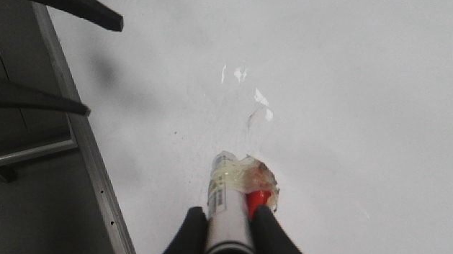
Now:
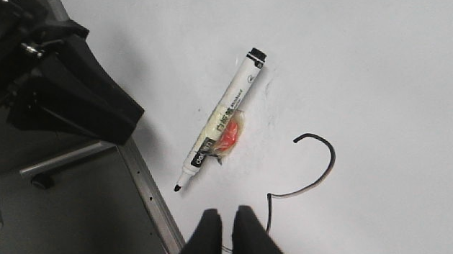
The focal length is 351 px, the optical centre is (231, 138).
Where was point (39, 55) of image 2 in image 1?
moved
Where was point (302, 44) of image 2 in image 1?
[291, 79]
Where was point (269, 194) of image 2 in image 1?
hidden
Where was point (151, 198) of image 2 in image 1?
[112, 223]
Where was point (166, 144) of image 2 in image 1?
[136, 165]
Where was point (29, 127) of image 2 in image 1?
moved
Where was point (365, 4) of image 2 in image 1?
[361, 46]
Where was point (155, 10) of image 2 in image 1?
[139, 19]
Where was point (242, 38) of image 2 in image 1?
[229, 62]
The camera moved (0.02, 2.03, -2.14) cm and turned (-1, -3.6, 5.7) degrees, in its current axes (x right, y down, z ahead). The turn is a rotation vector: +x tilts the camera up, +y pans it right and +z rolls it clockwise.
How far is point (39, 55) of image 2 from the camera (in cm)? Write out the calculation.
Match in image 1: it moved, so can't triangulate
Depth ≈ 22.4 cm
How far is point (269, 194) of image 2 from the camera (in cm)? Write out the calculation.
Match in image 1: hidden, so can't triangulate
Depth ≈ 27.6 cm
